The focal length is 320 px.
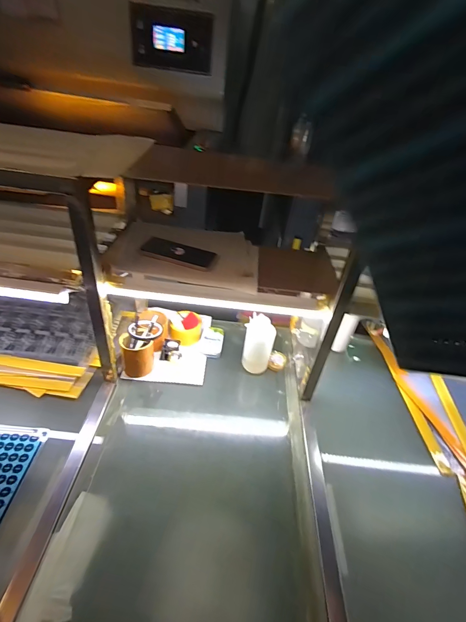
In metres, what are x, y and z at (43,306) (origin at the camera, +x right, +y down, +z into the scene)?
(-0.645, -0.014, 1.086)

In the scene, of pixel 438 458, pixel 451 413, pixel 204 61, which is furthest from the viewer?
pixel 204 61

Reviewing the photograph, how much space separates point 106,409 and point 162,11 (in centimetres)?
222.5

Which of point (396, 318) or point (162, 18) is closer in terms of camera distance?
point (396, 318)

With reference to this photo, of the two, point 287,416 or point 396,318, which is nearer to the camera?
point 396,318

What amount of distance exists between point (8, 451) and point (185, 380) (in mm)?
418

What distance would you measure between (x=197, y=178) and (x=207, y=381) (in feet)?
7.00

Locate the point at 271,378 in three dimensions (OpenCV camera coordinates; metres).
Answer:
(0.112, 0.197, 0.928)

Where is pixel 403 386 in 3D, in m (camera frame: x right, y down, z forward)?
(0.501, 0.221, 0.940)

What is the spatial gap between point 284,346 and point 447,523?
0.55 meters

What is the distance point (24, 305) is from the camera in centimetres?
106.5

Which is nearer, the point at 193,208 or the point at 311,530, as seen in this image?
the point at 311,530

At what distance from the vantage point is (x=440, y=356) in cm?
42.7

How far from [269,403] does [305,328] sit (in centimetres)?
28.6

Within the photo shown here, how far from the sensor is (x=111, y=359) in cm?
78.4

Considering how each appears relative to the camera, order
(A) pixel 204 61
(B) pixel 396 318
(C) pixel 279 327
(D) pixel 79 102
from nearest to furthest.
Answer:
(B) pixel 396 318, (C) pixel 279 327, (D) pixel 79 102, (A) pixel 204 61

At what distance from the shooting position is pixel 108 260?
27.88 inches

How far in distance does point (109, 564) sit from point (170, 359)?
1.563ft

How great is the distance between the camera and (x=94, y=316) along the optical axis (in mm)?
688

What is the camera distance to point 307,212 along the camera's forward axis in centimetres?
178.2

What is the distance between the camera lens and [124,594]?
53.1 centimetres

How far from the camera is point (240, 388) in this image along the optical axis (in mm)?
886

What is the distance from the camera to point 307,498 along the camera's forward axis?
25.69 inches
